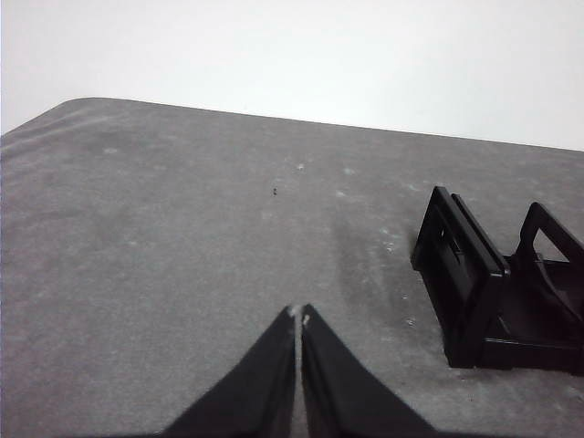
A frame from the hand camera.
What depth would a depth sensor at the camera report for the surface at (48, 342)? Answer in cm. Digits only.
Answer:
26.1
Range to the grey table seen at (183, 256)? Answer in cm. Digits only.
Answer:
35.0
What's the range from the camera to the surface at (257, 273)? Answer in cm. Digits only.
Answer:
34.2
Between the grey table seen at (183, 256) and the surface at (367, 315), how far is it? Answer in cm. Digits only.
Answer:
15.9
What is the direct line distance between the surface at (257, 273) and the surface at (102, 195)? Answer in cm. Digits only.
Answer:
19.8
Depth reading at the surface at (102, 195)? Answer in cm. Digits only.
Answer:
42.5
ok so the surface at (531, 312) and the surface at (435, 67), which one is further away from the camera in this shot
Answer:
surface at (435, 67)
Let me know the depth of the surface at (301, 295). Answer in cm. Digits only.
Answer:
32.4
